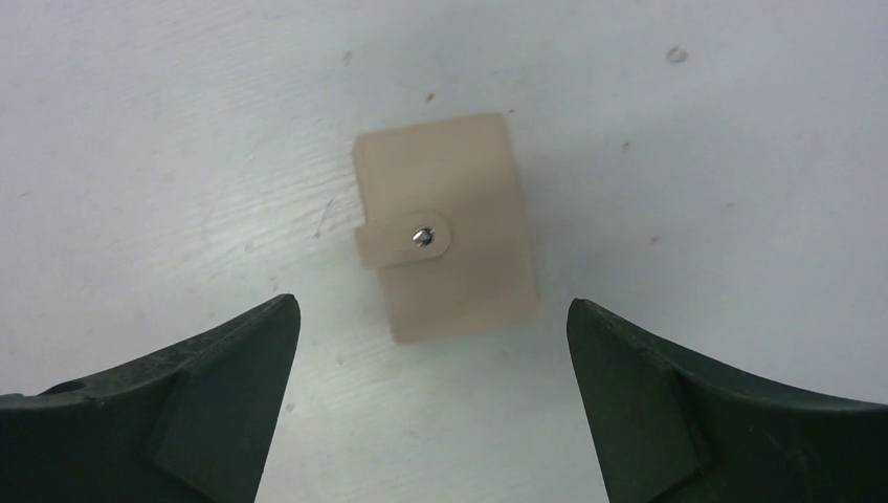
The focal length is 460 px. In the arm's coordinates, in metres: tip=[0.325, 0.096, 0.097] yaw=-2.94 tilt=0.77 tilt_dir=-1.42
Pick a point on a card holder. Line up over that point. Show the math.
Card holder: pixel (445, 225)
Spot straight below the gripper: (426, 267)
Gap right in the picture ≈ 0.011 m
Gap up in the picture ≈ 0.022 m
Picture right, in the arm's axes = (cos(yaw), sin(yaw)) = (cos(-2.94), sin(-2.94)) = (-0.980, -0.200)
Picture up, in the arm's axes = (-sin(yaw), cos(yaw)) = (0.200, -0.980)
Move = gap right · picture right + gap up · picture up = 0.011 · (-0.980, -0.200) + 0.022 · (0.200, -0.980) = (-0.006, -0.024) m
Goal = tip + move = (0.325, 0.096) + (-0.006, -0.024) = (0.319, 0.072) m
Length of the move = √((-0.006)² + (-0.024)²) = 0.025 m
Already lined up (within 0.02 m)? 0.025 ≥ 0.02, so no
